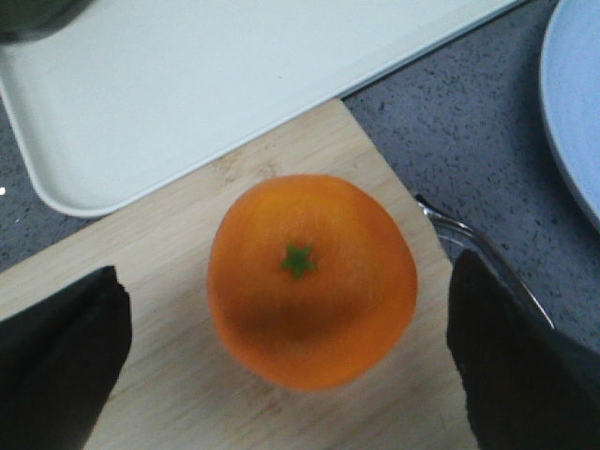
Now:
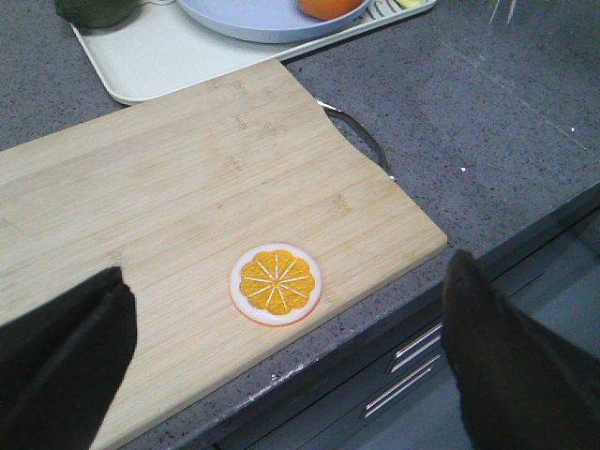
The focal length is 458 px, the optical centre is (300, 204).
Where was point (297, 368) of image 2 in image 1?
out of view
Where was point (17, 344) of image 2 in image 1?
on the gripper
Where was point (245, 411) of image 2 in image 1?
out of view
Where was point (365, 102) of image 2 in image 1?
[508, 188]
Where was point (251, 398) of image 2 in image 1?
out of view
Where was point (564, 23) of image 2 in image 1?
out of view
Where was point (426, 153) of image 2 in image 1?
out of view
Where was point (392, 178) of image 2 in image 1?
hidden
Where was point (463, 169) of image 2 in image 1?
out of view
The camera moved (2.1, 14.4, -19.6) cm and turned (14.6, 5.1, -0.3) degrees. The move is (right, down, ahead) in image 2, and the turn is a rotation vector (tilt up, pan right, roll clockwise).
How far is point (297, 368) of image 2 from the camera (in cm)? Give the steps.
Same point in image 1: out of view, so can't triangulate
Depth by eye ≈ 27.6 cm
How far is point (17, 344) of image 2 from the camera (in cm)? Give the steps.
Same point in image 1: it moves with the camera, so can't triangulate
Depth by eye ≈ 7.1 cm
